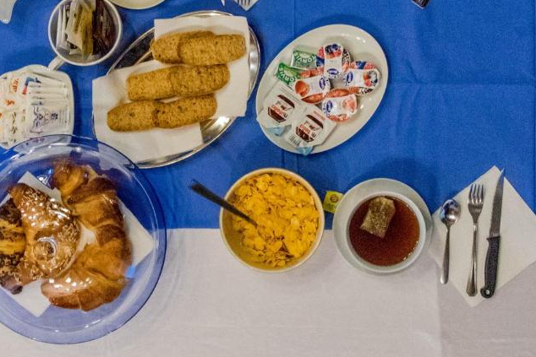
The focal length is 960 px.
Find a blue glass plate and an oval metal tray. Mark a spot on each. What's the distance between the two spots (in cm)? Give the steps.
Blue glass plate: pixel (42, 171), depth ≈ 156.3 cm
Oval metal tray: pixel (207, 125), depth ≈ 154.1 cm
Difference in the image plane ≈ 27.6 cm
Depth difference = 156.3 − 154.1 = 2.2 cm
Straight-line distance = √(difference in the image plane² + depth difference²) = √(27.6² + 2.2²) = 27.7 cm
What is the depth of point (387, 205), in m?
1.476
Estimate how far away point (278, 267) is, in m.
1.489
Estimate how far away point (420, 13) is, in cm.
153.5
